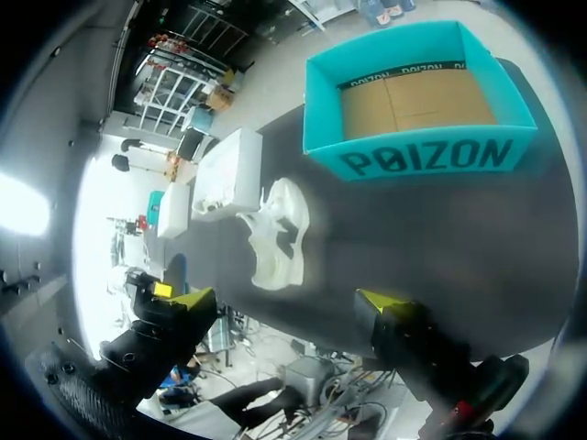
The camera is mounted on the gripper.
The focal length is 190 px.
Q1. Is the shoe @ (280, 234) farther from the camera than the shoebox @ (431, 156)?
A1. Yes.

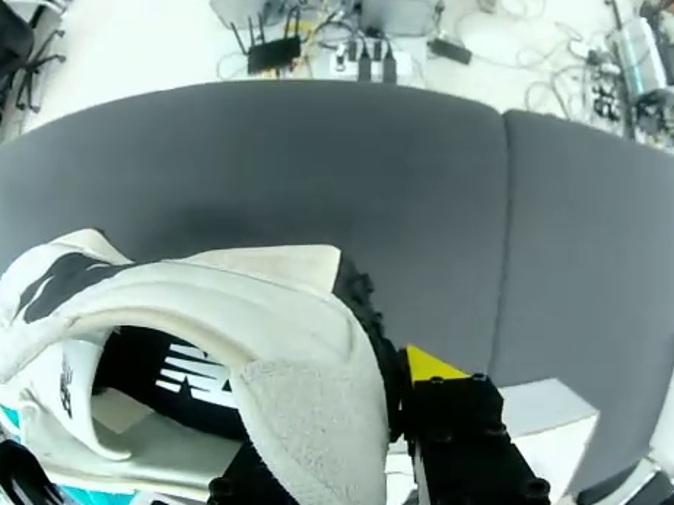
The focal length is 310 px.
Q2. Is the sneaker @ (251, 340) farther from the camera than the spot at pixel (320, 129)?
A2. No.

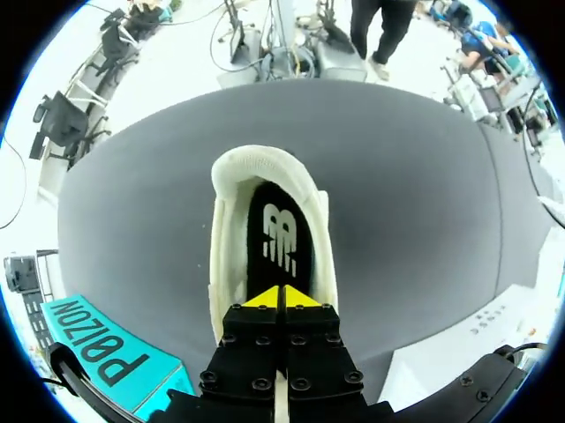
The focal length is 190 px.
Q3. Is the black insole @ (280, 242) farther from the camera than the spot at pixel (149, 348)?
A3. No.

